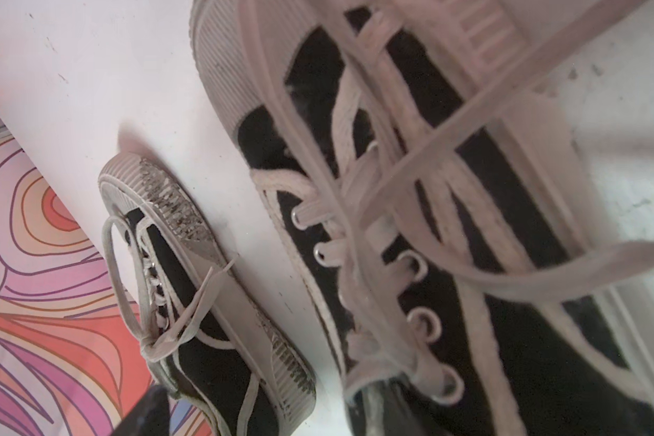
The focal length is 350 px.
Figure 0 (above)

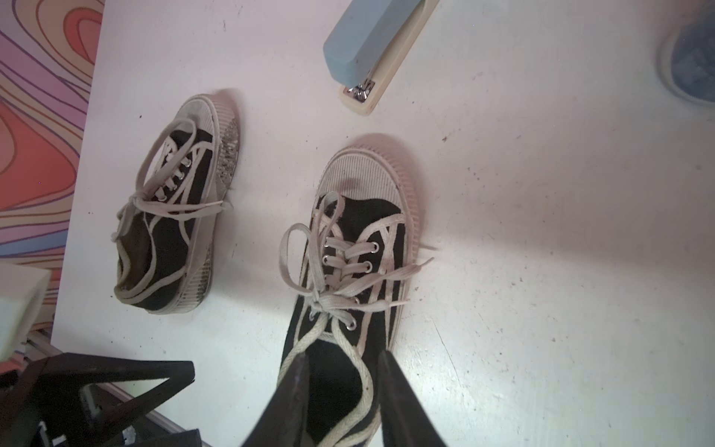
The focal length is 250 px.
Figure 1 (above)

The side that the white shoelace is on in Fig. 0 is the left.
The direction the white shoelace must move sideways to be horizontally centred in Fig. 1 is right.
